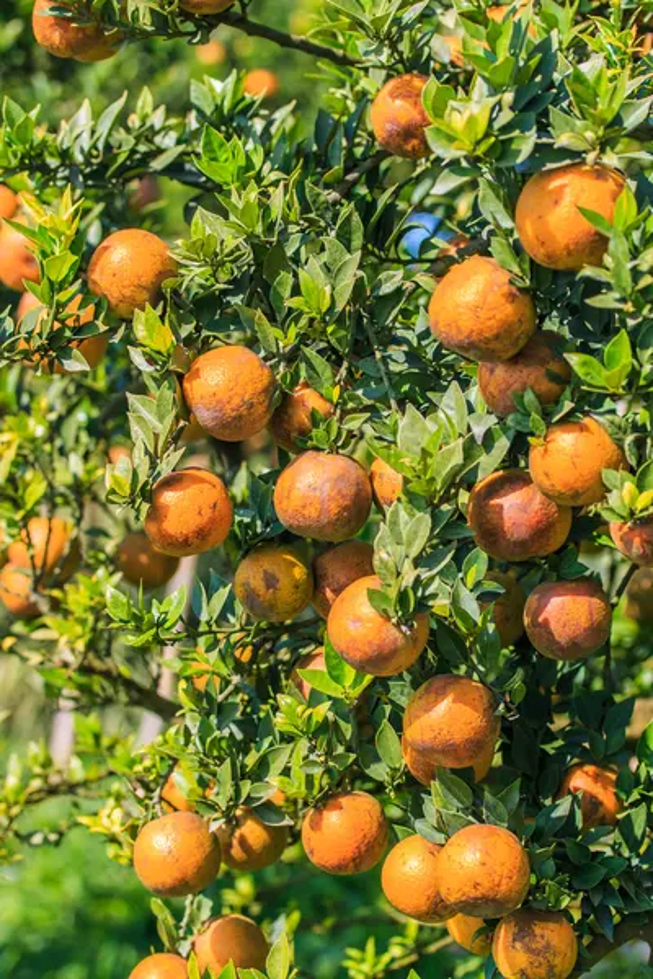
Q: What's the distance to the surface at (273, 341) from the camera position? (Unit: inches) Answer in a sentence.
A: From the viewpoint of this photo, the surface at (273, 341) is 51.5 inches away.
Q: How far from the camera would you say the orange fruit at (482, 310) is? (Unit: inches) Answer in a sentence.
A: The z-distance from the camera to the orange fruit at (482, 310) is 47.0 inches.
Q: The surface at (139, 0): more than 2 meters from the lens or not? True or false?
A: false
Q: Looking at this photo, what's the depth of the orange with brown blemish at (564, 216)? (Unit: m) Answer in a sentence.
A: From the viewpoint of this photo, the orange with brown blemish at (564, 216) is 1.153 meters away.
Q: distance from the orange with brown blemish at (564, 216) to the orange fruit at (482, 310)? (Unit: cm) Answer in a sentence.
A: The segment joining the orange with brown blemish at (564, 216) and the orange fruit at (482, 310) has a length of 8.2 centimeters.
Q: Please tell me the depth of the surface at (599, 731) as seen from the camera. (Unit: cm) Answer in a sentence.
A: Looking through the camera, the surface at (599, 731) is about 147.9 centimeters away.
